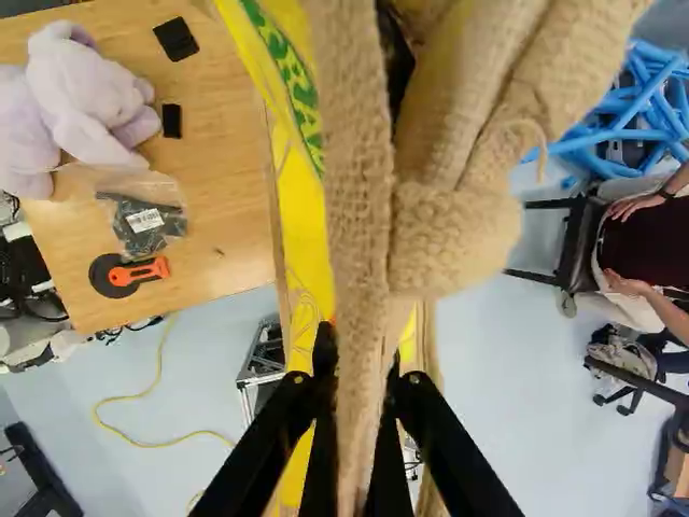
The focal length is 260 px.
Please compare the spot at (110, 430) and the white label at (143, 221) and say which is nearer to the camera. the white label at (143, 221)
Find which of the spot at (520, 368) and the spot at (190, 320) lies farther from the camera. the spot at (520, 368)
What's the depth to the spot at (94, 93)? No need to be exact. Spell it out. thirty-four centimetres
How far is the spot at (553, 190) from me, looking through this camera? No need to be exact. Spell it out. one hundred fifty-two centimetres
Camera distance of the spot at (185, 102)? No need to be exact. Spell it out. forty-nine centimetres
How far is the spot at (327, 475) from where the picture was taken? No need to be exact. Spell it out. nine centimetres
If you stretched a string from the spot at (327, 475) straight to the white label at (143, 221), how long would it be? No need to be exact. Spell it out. fifty-seven centimetres
